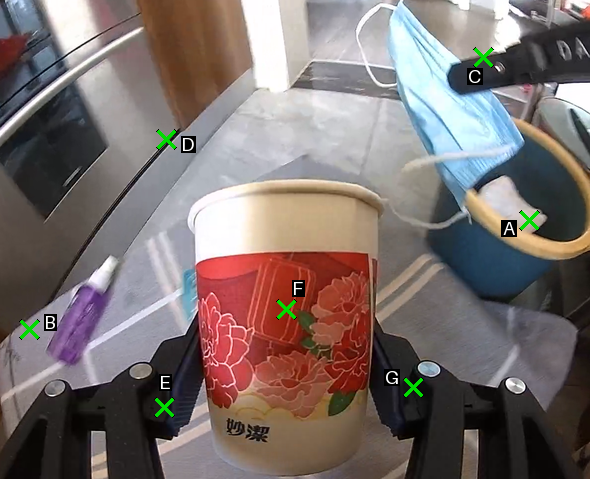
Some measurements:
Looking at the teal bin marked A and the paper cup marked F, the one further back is the teal bin.
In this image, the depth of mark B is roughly 10.0 inches.
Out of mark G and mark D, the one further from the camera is mark D.
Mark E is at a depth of 2.5 inches.
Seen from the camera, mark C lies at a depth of 4.5 inches.
